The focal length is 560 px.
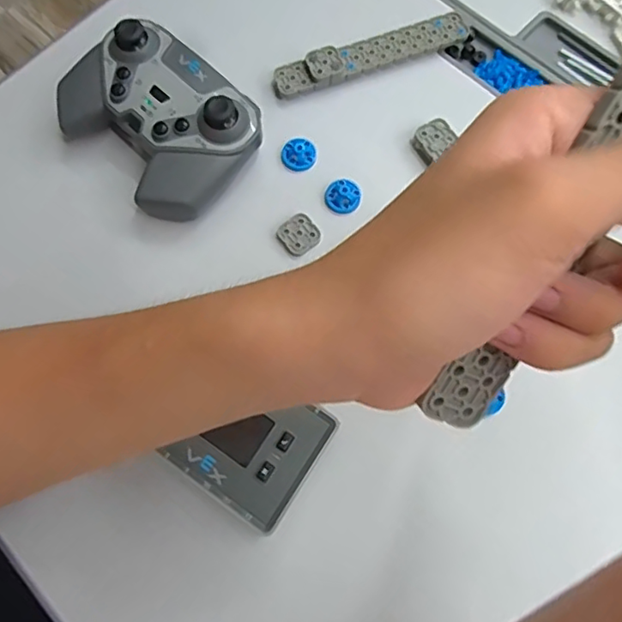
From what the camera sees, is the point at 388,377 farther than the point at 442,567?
No

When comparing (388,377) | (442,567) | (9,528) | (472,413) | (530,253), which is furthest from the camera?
(442,567)

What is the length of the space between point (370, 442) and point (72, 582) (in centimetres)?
18.9

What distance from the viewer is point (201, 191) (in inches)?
14.35

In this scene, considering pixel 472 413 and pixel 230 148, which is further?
pixel 230 148

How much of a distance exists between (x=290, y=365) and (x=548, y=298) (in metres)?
0.08

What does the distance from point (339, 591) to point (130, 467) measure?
141mm

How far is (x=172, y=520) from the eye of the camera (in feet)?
1.11

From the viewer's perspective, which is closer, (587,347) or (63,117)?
(587,347)

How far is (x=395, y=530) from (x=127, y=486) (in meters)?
0.16

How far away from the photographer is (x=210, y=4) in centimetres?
51.0

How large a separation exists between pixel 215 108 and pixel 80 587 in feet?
0.97

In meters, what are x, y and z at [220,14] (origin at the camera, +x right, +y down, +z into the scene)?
(-0.089, -0.291, 0.525)

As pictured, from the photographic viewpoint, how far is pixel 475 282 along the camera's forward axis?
0.14 meters

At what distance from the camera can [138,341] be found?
19.7 cm

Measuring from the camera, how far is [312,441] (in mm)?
325

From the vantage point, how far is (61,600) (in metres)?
0.32

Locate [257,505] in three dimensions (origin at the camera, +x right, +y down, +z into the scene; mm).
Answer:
(-30, 106, 316)

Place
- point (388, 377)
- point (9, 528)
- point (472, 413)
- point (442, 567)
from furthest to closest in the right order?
1. point (442, 567)
2. point (9, 528)
3. point (472, 413)
4. point (388, 377)

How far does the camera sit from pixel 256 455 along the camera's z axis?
32.1 centimetres

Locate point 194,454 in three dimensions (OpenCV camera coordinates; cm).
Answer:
(-6.7, 8.0, 32.0)

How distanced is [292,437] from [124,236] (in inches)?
7.35

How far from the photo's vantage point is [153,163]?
0.36 metres
